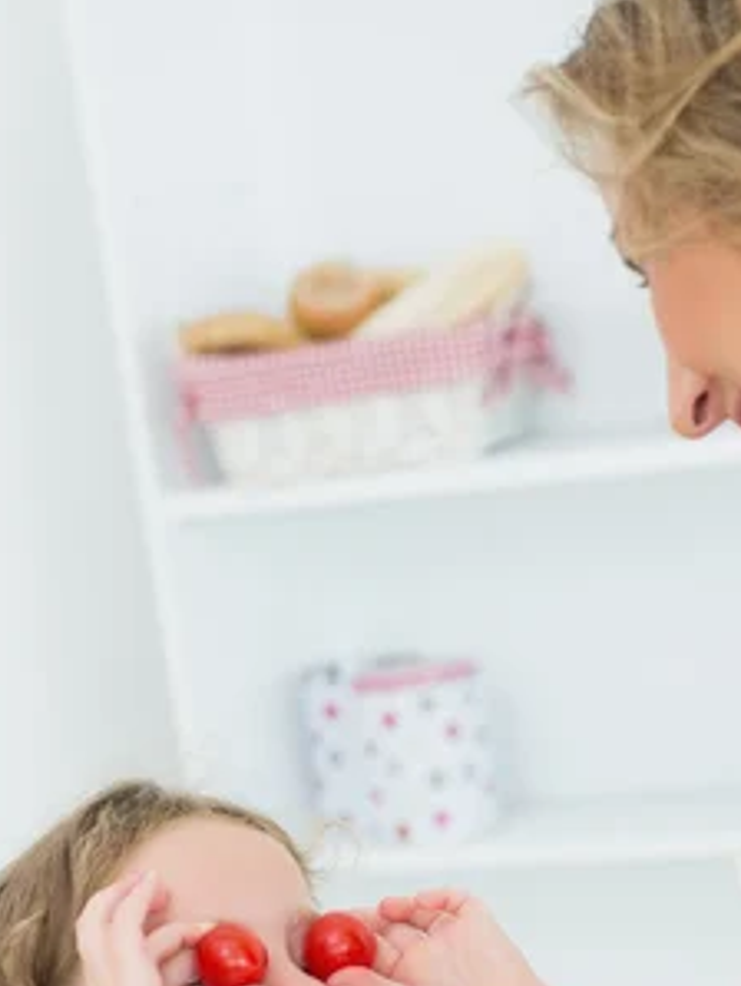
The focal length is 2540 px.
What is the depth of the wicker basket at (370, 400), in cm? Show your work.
Endpoints: (189, 422), (566, 373)
Real size ≈ 33.6 cm
Apparent size = √((566 - 189)² + (422 - 373)²) = 380 px
Distance from the camera = focal length × real size / apparent size = 2540 × 33.6 / 380 = 224.6 cm
